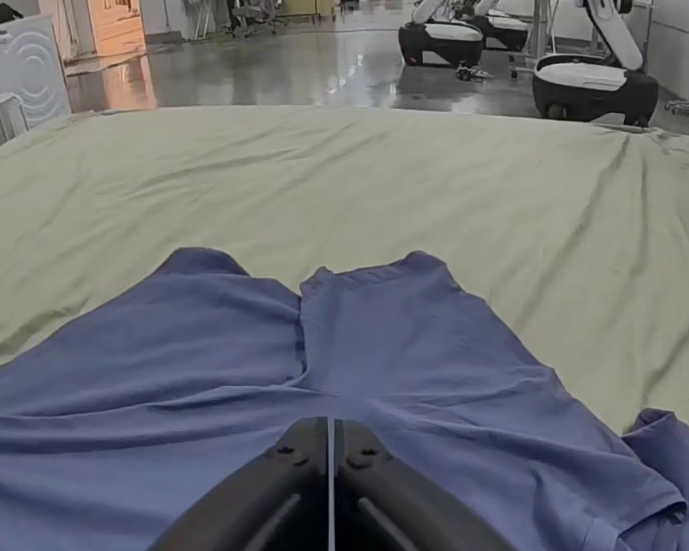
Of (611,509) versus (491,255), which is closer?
(611,509)

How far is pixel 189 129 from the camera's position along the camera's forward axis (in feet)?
3.10

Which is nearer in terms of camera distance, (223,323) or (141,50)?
(223,323)

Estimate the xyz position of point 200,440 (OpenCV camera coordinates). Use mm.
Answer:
(-103, 123, 311)

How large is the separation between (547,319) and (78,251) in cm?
55.9

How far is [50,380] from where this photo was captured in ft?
1.14

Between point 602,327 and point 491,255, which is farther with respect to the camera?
point 491,255

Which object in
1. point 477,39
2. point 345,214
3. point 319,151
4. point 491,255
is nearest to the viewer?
point 491,255

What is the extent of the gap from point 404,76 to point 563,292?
11.072ft

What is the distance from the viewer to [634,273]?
45.5 cm

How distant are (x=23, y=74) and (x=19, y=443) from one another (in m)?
2.87

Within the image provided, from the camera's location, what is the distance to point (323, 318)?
1.354ft

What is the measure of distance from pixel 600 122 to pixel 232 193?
2243mm

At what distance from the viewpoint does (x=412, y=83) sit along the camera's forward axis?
3185 mm

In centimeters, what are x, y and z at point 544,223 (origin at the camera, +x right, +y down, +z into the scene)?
(25.9, -6.4, 55.3)

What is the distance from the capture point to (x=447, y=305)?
1.355 ft

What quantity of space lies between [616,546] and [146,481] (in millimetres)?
310

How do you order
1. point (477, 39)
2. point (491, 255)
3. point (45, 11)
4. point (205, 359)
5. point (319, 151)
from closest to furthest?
point (205, 359) → point (491, 255) → point (319, 151) → point (477, 39) → point (45, 11)

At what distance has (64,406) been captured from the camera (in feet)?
1.05

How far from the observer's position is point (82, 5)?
608.4 centimetres

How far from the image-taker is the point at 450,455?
295 mm

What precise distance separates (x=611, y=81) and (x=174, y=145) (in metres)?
2.22

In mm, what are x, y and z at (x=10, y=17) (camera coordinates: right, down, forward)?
(-2238, -1681, 2168)
